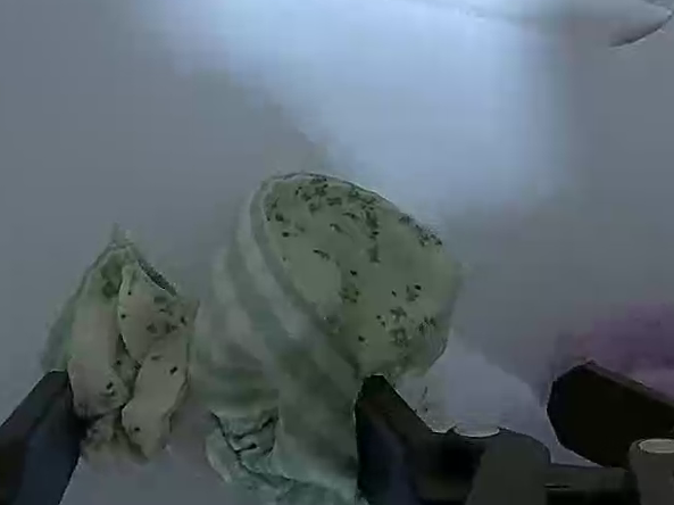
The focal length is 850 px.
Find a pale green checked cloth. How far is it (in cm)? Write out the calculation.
Pixel: (332, 289)
Edges: (206, 295), (385, 377)
Size in pixels = sqrt((385 - 206)**2 + (377 - 295)**2) = 197 px
Physical size ~ 3.2 cm
Distance = focal length * physical size / size in pixels = 850 * 3.2 / 197 = 13.8 cm
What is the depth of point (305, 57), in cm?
24.2
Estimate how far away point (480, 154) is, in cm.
24.4
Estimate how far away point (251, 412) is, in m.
0.133
